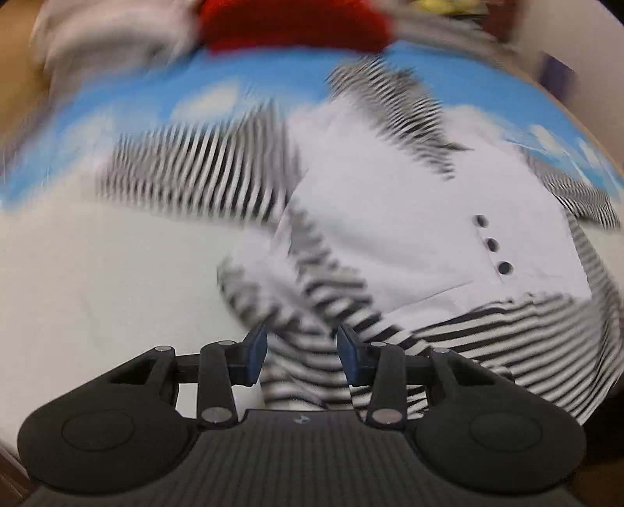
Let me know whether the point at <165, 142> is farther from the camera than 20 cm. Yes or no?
yes
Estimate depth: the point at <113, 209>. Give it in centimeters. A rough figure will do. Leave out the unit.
33
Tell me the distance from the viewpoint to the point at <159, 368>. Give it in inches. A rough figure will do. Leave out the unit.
3
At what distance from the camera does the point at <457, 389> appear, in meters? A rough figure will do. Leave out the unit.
0.07
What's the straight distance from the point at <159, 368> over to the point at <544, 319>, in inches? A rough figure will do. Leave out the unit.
15
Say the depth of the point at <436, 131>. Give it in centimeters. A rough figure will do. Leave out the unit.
45
